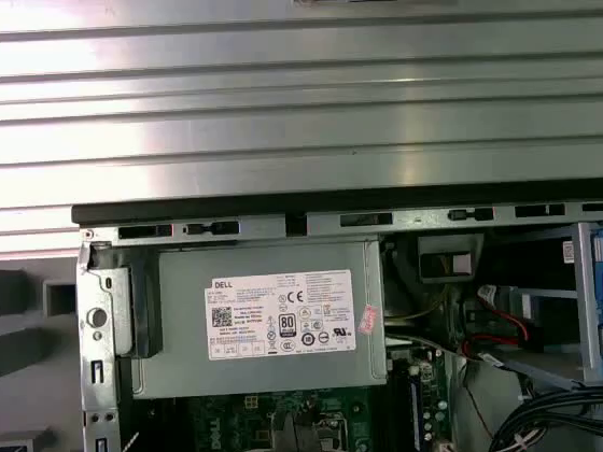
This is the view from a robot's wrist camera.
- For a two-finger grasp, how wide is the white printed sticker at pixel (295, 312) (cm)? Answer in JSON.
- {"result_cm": 4.2}
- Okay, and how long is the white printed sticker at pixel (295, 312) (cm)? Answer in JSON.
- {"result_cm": 7.6}
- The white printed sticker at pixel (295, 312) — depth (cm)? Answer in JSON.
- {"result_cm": 22.4}
